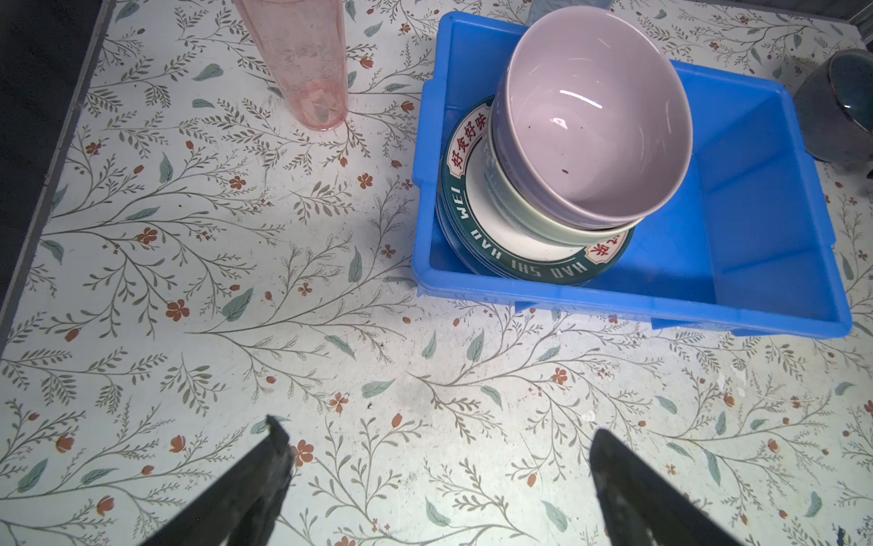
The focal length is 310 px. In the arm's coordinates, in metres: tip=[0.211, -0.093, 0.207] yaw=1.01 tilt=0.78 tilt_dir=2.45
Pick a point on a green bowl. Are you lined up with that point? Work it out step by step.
Green bowl: at (513, 210)
Going straight down, the gripper lands at: (406, 401)
Gap right in the image ≈ 0.075 m
Gap up in the image ≈ 0.136 m
Image right, in the arm's axes = (cos(yaw), sin(yaw)) = (cos(1.01), sin(1.01)) = (0.532, 0.847)
Image up, in the arm's axes = (-sin(yaw), cos(yaw)) = (-0.847, 0.532)
Move = gap right × image right + gap up × image up = 0.075 × (0.532, 0.847) + 0.136 × (-0.847, 0.532) = (-0.075, 0.136) m
Goal = tip + move = (0.211, -0.093) + (-0.075, 0.136) = (0.136, 0.043) m
Length of the move = √((-0.075)² + 0.136²) = 0.155 m
Lined up (within 0.02 m)? 0.155 ≥ 0.02, so no
